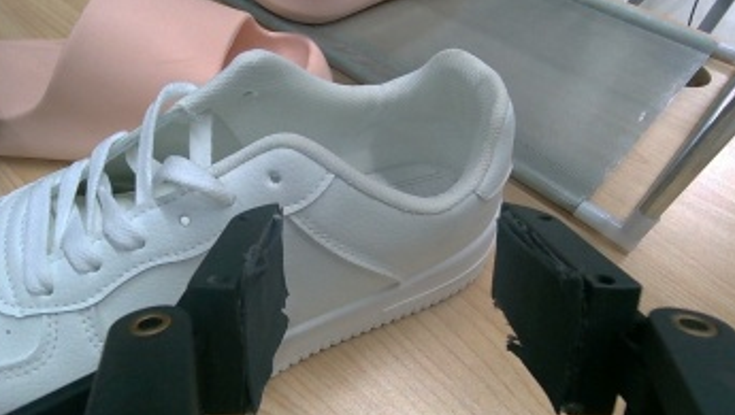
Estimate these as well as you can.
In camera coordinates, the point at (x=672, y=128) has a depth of 32.9 cm.
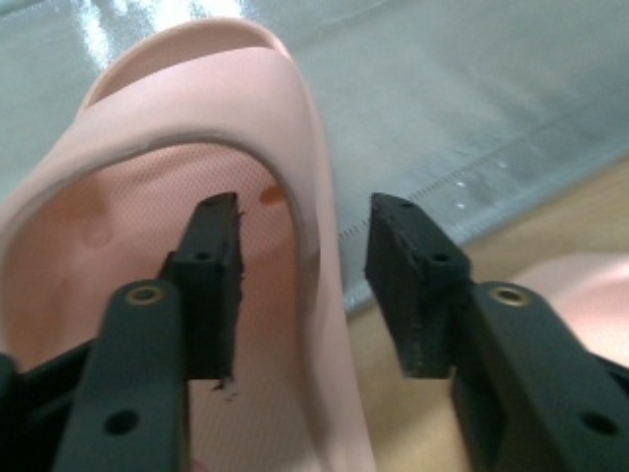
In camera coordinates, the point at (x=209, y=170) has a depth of 16.7 cm.
